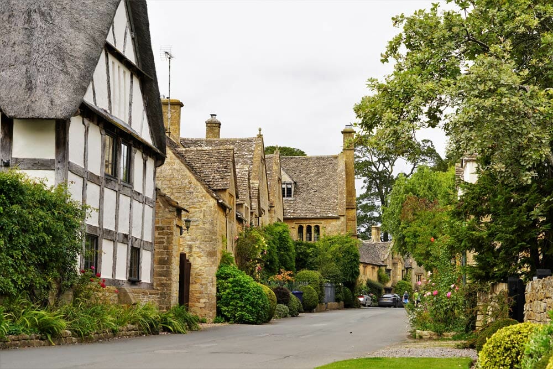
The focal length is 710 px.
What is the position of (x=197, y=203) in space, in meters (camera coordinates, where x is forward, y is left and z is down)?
(29.55, 3.28, 0.80)

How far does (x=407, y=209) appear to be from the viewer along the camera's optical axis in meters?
45.7

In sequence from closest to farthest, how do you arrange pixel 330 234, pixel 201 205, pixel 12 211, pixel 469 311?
pixel 12 211 < pixel 469 311 < pixel 201 205 < pixel 330 234

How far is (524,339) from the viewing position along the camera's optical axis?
9766 mm

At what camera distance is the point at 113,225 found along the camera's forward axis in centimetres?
2050

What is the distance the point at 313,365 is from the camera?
41.6 feet

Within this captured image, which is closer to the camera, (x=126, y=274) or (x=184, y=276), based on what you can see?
(x=126, y=274)

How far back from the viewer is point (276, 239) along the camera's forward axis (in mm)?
45156

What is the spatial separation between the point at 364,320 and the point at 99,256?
1699 centimetres

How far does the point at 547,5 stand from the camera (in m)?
15.8

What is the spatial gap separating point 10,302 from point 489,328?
9.66 meters

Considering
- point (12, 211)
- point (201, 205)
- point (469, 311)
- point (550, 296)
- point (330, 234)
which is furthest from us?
point (330, 234)

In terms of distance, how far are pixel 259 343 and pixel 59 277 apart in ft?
16.7

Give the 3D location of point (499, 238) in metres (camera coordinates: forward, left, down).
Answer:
(16.98, -5.30, 1.28)

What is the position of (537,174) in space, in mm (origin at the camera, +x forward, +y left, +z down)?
(16766, -6137, -234)

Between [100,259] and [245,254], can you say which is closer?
[100,259]

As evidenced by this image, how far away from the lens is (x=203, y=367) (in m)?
11.7

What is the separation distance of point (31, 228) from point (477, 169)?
420 inches

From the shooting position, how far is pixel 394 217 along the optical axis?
51188mm

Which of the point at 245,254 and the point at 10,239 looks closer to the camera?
the point at 10,239

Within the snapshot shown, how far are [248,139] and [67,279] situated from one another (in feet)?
101

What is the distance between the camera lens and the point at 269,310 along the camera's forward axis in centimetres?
2909

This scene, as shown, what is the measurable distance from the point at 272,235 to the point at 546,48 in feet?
96.8
